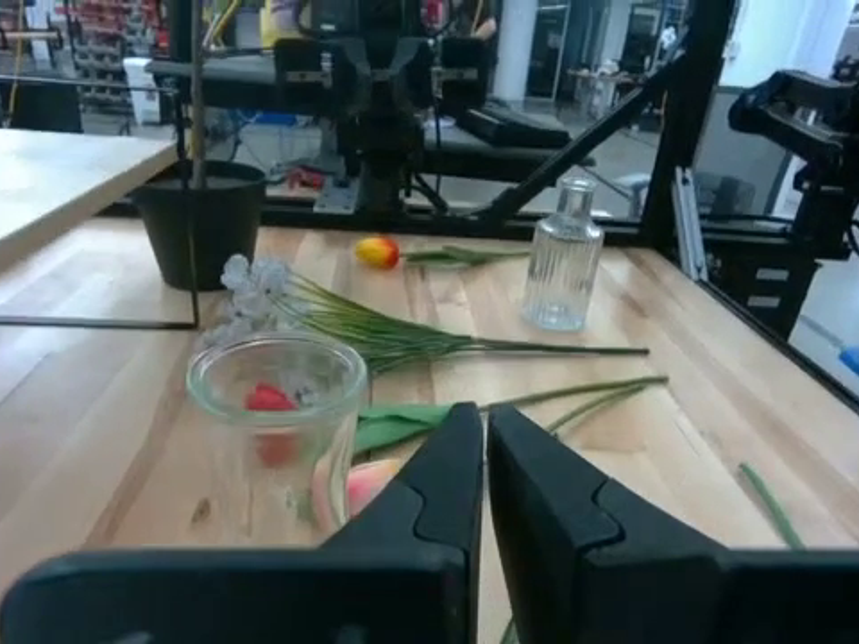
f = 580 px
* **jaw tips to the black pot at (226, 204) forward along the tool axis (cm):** 40.4
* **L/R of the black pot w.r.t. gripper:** left
